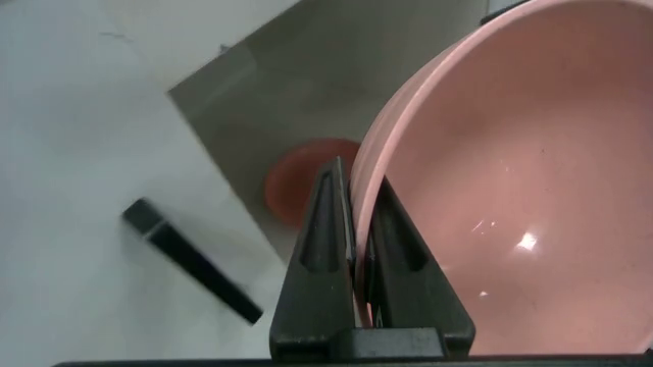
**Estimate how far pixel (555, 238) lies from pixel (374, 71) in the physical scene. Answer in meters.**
Estimated: 0.429 meters.

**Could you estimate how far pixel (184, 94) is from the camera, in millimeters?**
Around 681 millimeters.

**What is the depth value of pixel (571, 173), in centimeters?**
Roughly 14.7 centimeters from the viewpoint.

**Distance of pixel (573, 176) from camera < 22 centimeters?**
yes

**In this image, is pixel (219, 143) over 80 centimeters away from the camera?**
no

